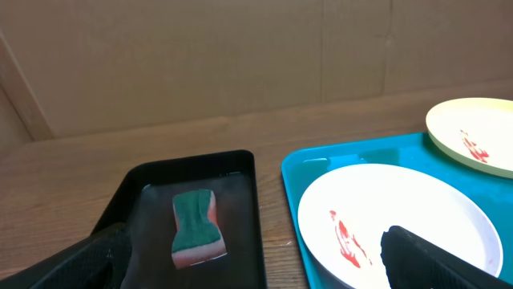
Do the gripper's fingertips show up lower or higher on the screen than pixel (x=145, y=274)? higher
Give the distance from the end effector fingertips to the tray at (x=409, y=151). approximately 390mm
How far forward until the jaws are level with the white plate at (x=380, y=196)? approximately 193mm
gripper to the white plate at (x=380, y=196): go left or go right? right
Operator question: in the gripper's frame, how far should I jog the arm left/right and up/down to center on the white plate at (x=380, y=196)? right: 154mm, then down: 128mm
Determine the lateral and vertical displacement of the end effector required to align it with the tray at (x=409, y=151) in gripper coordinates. right: 236mm, then down: 114mm
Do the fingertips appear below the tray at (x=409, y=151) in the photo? yes
